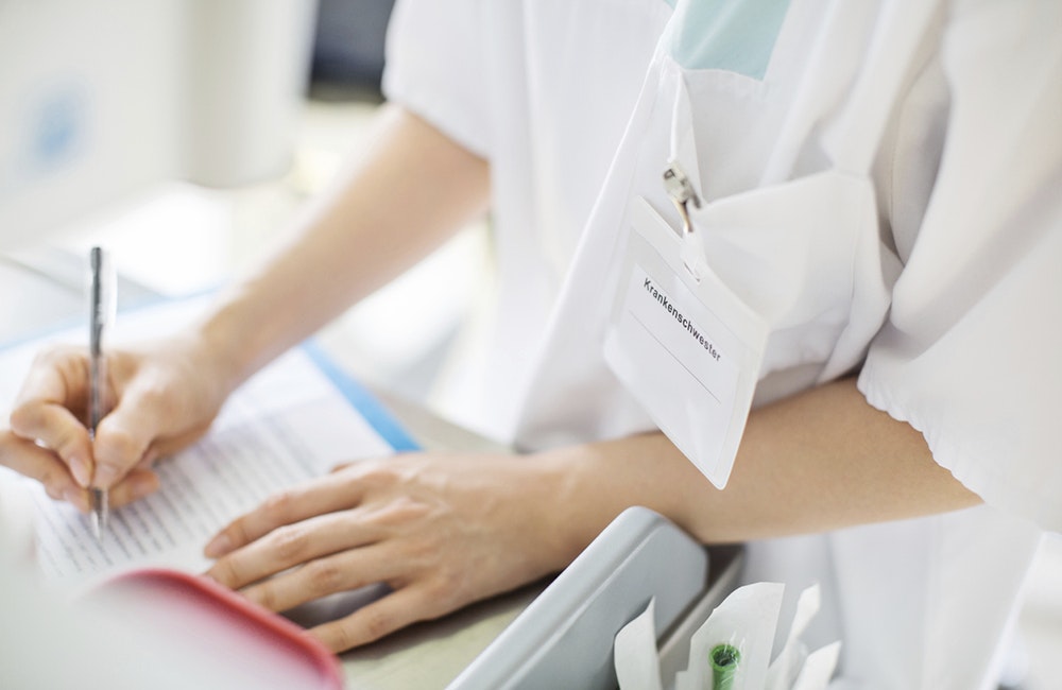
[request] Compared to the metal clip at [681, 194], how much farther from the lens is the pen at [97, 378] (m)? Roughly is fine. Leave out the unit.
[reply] 0.13
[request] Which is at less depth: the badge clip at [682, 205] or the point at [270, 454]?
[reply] badge clip at [682, 205]
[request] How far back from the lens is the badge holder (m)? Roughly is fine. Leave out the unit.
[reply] 0.67
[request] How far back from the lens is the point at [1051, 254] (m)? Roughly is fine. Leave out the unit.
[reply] 0.61
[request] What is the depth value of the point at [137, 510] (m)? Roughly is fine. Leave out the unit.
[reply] 0.77
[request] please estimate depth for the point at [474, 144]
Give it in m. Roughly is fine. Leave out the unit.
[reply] 0.89
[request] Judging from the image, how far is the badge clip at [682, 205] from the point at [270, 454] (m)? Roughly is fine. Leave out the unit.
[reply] 0.28
